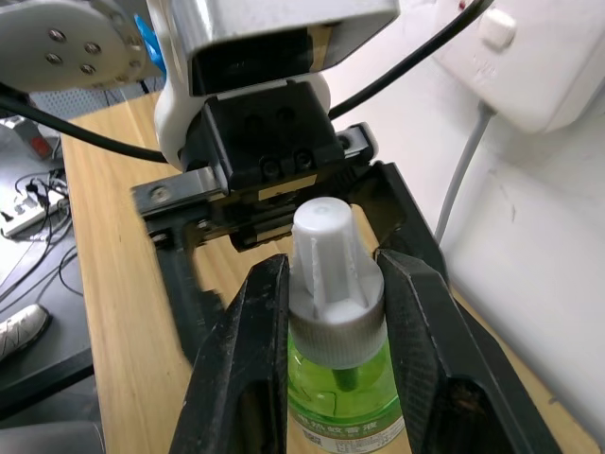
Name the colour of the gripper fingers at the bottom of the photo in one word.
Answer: Black
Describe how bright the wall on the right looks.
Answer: The wall is brightly lit and looks pale, with soft shadows on it.
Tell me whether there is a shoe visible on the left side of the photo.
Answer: Yes, part of a shoe can be seen at the left edge.
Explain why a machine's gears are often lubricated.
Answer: Lubrication reduces friction and wear between the gear teeth and helps carry away heat.
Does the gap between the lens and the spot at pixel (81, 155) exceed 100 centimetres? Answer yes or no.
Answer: no
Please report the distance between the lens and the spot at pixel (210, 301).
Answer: About 11.0 centimetres from the camera.
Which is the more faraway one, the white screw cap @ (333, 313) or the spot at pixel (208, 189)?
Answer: The spot at pixel (208, 189) lies farther out.
